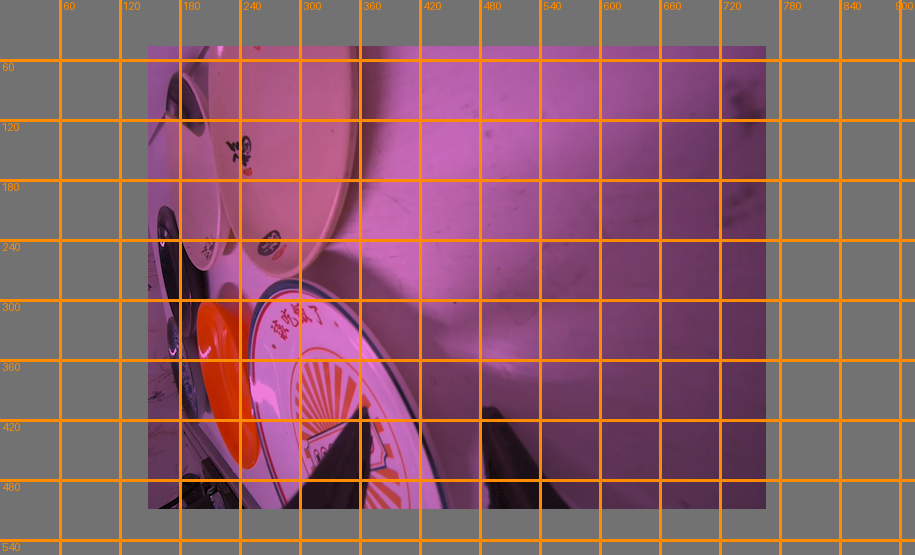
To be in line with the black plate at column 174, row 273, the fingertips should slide three hundred thirty-six millimetres left.
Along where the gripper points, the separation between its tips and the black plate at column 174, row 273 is two hundred sixty-three millimetres.
